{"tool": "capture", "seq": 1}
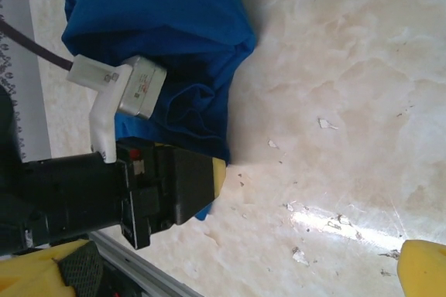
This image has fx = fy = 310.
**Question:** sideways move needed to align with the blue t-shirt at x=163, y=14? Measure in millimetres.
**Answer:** 58 millimeters left

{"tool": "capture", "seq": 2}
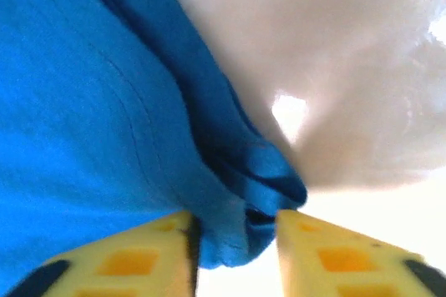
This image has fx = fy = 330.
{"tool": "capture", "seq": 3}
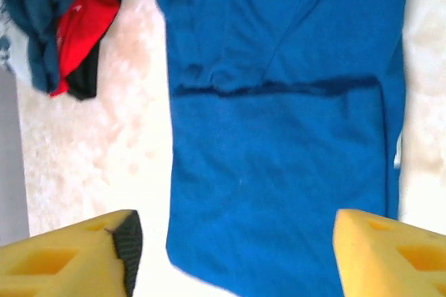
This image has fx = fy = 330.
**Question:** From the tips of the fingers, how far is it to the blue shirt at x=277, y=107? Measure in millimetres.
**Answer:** Approx. 191 millimeters

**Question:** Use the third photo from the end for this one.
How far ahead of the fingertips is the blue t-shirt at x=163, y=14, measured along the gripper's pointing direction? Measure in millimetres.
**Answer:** Approx. 159 millimeters

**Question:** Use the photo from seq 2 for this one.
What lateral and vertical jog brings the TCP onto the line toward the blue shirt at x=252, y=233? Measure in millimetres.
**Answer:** 4 millimeters right and 3 millimeters down

